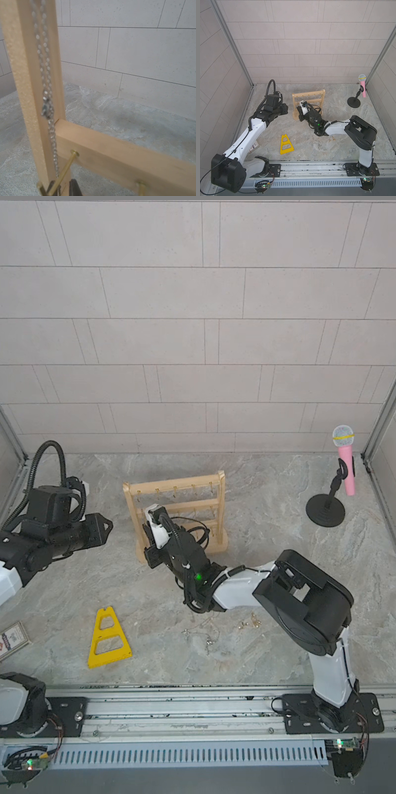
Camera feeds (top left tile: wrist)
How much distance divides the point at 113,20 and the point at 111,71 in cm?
14.0

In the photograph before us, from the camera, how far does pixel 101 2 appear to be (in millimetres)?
431

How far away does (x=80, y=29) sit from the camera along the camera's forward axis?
488 mm

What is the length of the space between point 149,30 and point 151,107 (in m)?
0.199

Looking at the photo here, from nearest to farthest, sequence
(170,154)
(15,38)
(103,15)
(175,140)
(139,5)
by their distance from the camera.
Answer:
(15,38)
(170,154)
(175,140)
(139,5)
(103,15)

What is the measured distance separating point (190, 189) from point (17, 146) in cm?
32.5

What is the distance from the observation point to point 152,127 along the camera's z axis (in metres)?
0.389

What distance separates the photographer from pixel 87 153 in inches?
3.35

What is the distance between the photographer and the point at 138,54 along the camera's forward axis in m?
0.446

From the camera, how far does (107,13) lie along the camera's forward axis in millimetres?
437

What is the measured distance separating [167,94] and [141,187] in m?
0.413

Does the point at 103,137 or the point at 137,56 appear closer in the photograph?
the point at 103,137

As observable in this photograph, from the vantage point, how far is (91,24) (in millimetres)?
468

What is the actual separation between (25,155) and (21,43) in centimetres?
28.9

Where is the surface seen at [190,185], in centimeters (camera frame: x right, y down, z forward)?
(4.0, 3.7, 7.2)

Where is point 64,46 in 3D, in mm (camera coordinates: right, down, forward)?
(-138, -191, 541)

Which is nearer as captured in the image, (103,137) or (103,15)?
(103,137)

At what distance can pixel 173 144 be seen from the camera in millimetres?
350

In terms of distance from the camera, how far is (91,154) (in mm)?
84

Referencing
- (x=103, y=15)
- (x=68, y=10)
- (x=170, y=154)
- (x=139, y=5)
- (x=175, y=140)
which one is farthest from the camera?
(x=68, y=10)

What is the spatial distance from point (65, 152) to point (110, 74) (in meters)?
0.433

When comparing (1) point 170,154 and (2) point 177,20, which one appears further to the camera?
(2) point 177,20

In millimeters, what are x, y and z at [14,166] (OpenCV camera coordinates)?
(-172, 134, 246)
